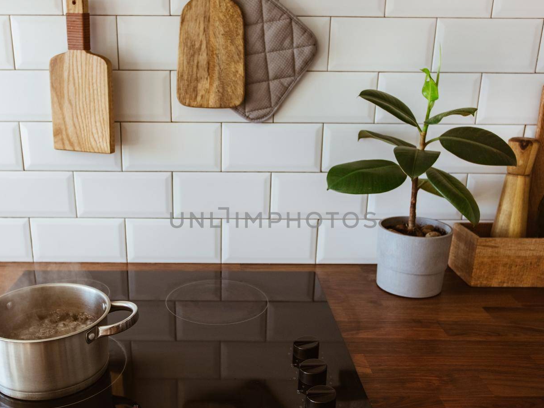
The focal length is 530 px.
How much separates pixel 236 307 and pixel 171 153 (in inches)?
13.3

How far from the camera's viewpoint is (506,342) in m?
0.83

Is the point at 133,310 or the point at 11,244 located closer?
the point at 133,310

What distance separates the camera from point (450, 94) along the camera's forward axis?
106 centimetres

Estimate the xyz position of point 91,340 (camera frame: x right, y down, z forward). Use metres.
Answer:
(-0.23, 0.17, 0.67)

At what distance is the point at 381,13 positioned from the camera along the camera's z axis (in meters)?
1.01

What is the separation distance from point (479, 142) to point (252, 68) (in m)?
0.43

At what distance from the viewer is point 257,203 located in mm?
1096

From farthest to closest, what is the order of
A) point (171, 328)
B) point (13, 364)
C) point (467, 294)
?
point (467, 294)
point (171, 328)
point (13, 364)

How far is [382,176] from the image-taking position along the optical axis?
0.87 metres

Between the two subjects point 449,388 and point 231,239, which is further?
point 231,239

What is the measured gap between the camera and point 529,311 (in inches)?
37.0

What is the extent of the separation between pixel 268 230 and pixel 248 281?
0.41ft

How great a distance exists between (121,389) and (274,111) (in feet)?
1.89

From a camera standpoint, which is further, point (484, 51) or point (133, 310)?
point (484, 51)

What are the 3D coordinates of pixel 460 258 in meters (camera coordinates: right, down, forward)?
(0.38, 0.11, 1.07)

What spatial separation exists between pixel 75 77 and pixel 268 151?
0.39 m

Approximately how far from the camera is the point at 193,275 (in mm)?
1060

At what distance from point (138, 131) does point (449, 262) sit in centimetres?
69

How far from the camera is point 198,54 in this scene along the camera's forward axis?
0.99 m

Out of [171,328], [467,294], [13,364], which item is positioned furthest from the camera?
[467,294]

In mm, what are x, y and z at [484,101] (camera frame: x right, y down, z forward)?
(424, -203, 1065)

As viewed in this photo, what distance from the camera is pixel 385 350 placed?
2.65ft
